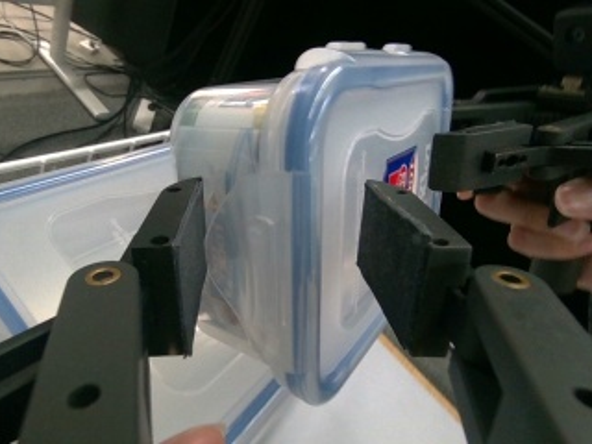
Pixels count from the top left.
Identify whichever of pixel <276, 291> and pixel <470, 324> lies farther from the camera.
Pixel <276, 291>
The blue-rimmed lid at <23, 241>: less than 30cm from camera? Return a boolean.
True
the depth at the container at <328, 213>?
11.4cm
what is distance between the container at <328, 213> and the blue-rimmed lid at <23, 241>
10.4cm
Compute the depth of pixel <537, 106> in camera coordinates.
22.7cm
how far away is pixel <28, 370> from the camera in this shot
6.5cm
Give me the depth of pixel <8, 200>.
13.5cm
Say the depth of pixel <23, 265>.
12.3cm
